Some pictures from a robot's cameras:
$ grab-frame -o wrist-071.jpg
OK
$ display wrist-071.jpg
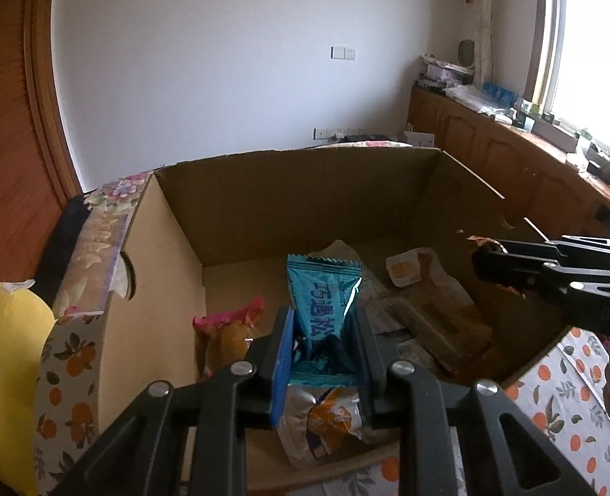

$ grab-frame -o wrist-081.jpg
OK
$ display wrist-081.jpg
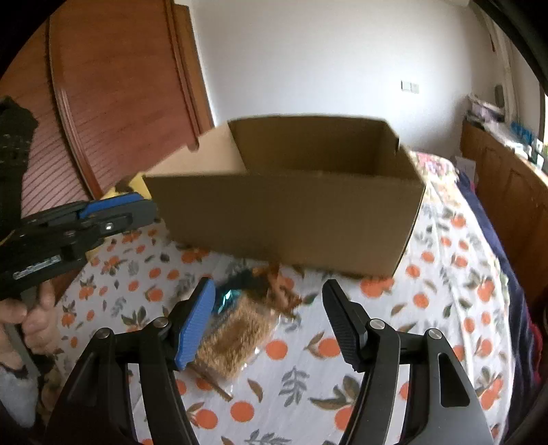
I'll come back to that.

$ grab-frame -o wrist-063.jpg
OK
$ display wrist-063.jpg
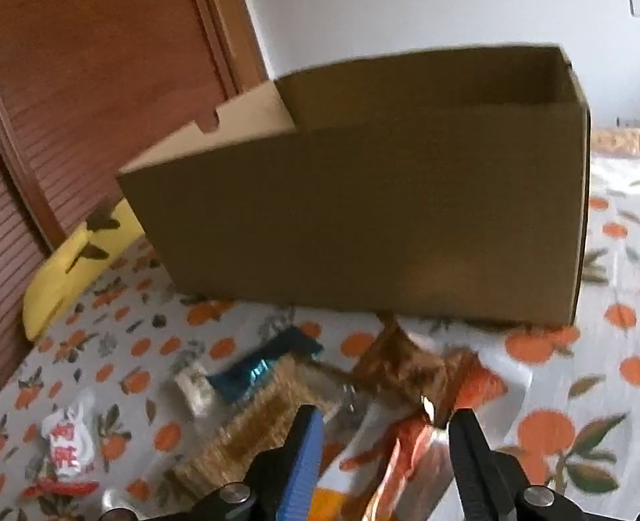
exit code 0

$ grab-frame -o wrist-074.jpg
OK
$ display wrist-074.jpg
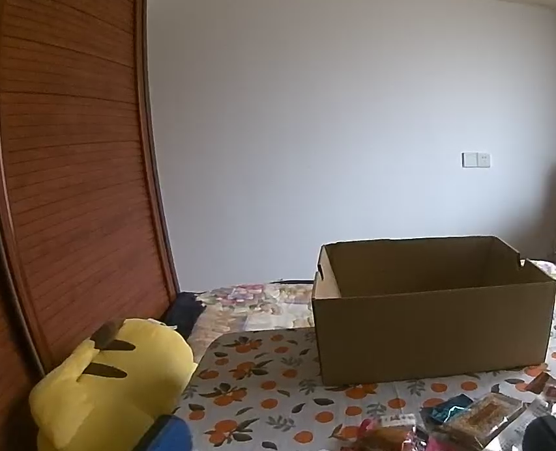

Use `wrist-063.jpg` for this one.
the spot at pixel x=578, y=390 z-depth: 0.158m
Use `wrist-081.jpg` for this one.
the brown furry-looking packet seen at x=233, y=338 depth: 0.166m
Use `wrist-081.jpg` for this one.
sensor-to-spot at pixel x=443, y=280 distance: 0.181m
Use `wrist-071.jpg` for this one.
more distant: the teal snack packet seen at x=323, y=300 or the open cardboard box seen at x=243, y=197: the open cardboard box
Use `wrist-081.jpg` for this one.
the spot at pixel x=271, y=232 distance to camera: 0.212m
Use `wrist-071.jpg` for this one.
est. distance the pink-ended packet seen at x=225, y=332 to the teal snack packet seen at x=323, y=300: 0.117m
